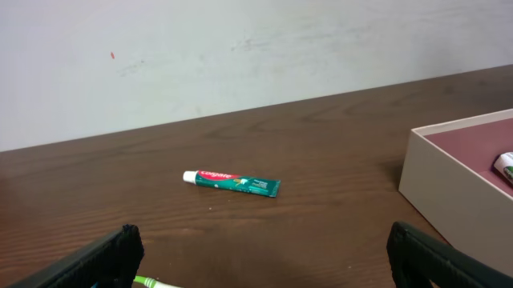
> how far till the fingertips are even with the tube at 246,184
approx. 0.235 m
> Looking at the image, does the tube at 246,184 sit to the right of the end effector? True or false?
false
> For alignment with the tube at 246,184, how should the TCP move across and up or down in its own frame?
0.017 m to the left and 0.140 m down
